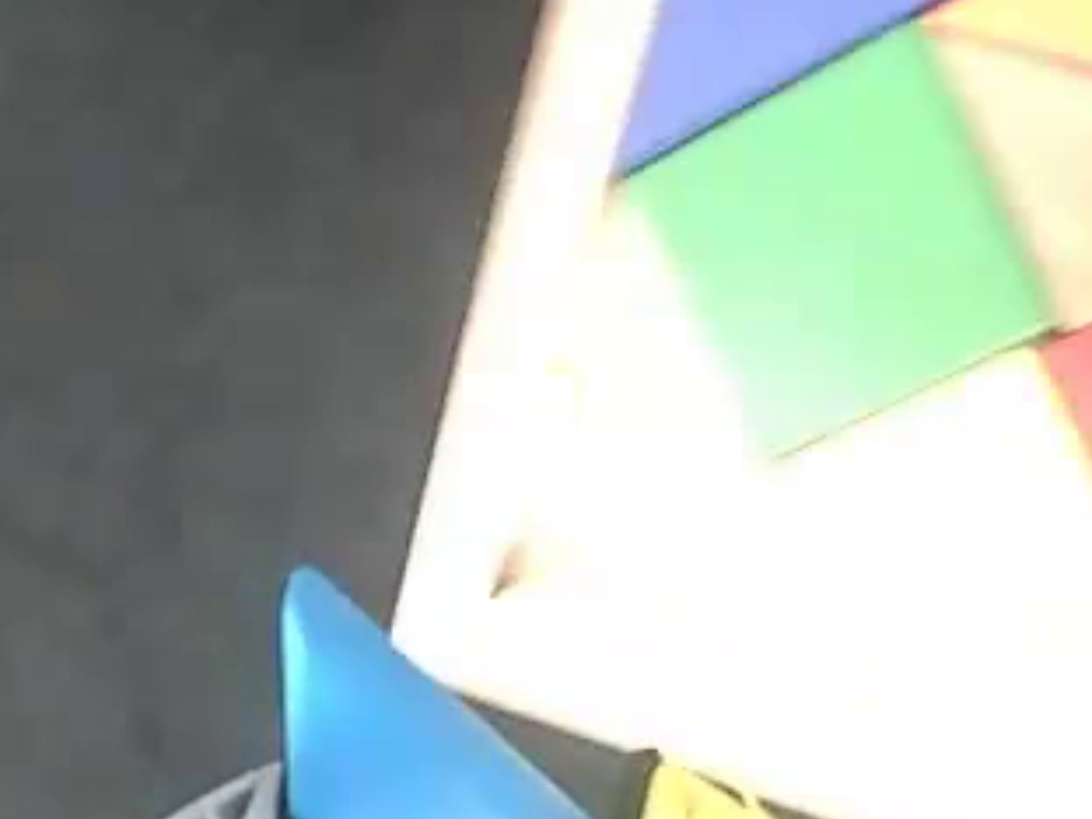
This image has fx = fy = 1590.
the green square est. width:
3.4 centimeters
the green square at (x=848, y=232) → the square wooden tray at (x=533, y=323) length:
3.7 centimeters
depth reading for the square wooden tray:
18.8 centimeters
